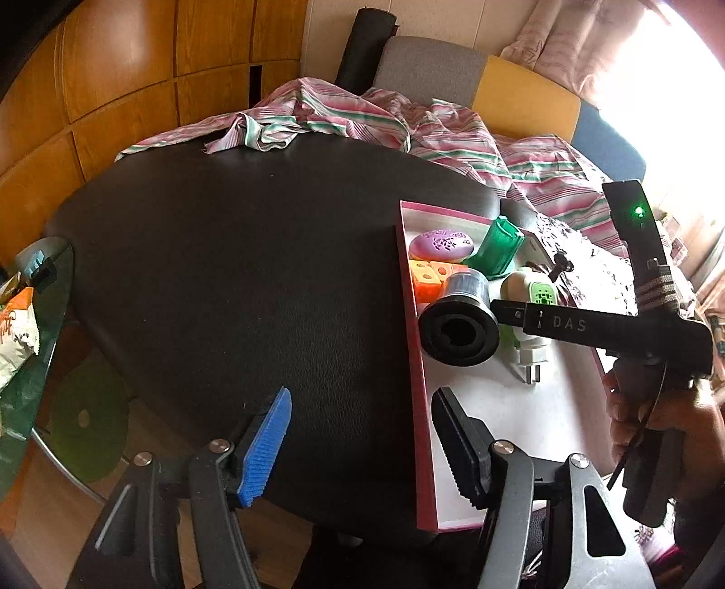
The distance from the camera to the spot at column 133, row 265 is 226 millimetres.
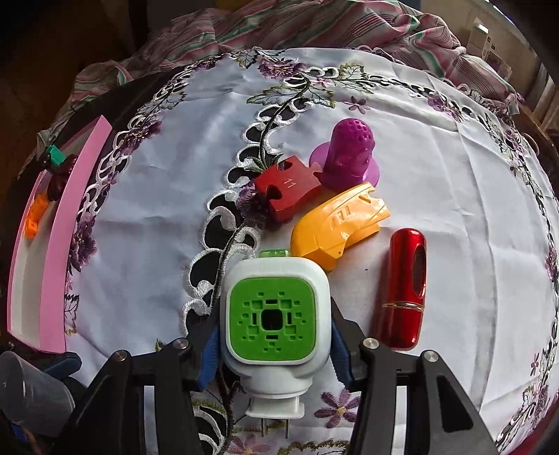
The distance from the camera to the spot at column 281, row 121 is 178 millimetres.
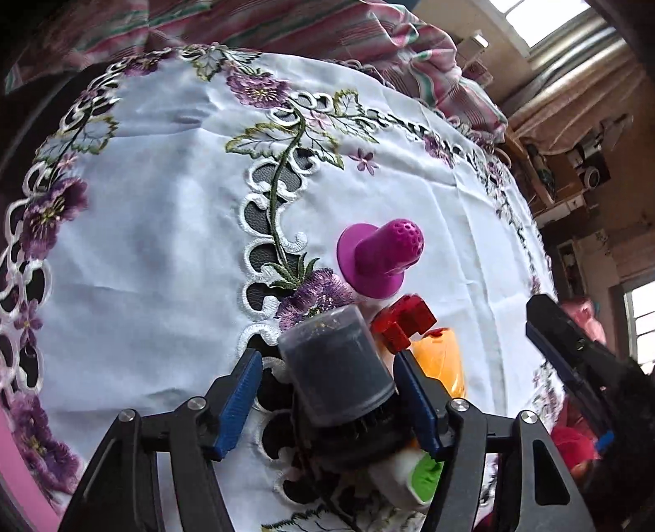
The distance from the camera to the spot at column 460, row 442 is 50 millimetres.
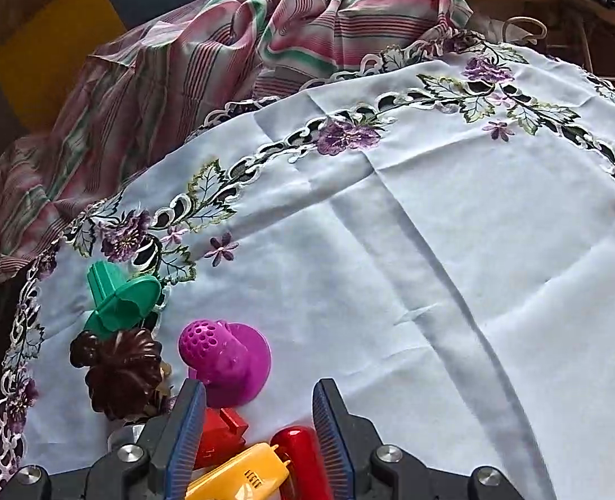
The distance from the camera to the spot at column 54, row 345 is 250 millimetres.
